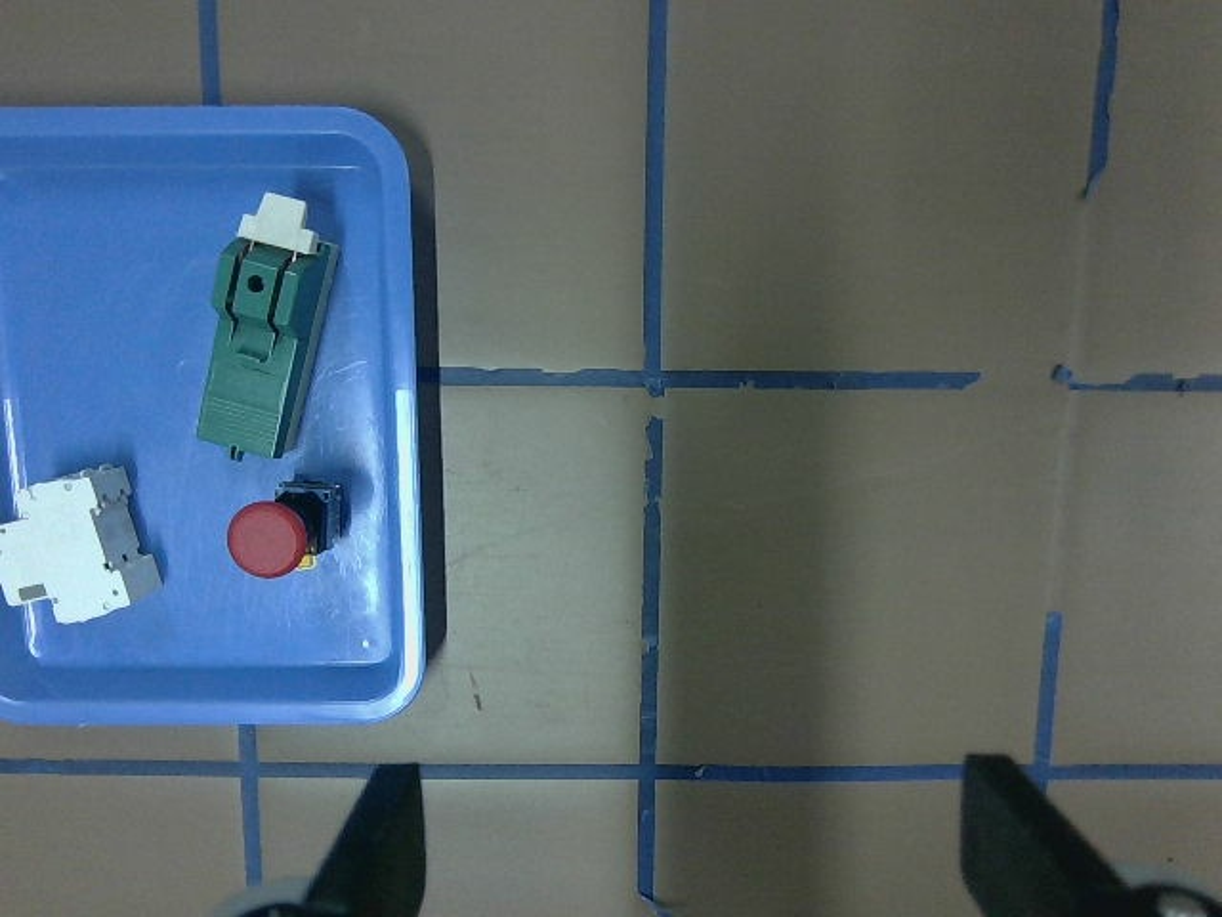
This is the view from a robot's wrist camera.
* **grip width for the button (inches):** 1.5
